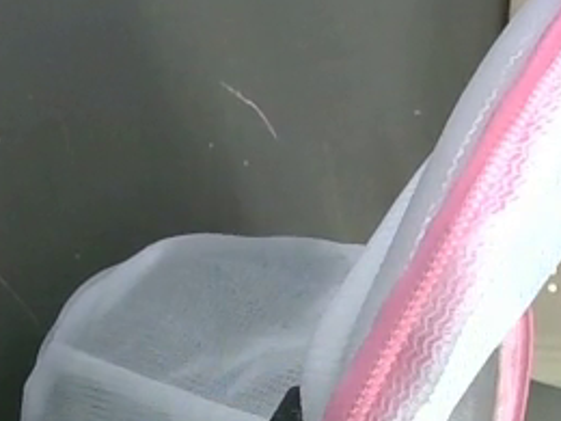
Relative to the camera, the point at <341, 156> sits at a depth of 18 inches.
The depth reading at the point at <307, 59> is 18 inches.
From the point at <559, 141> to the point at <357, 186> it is 14 inches.
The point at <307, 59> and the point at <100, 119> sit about 5 inches from each other.
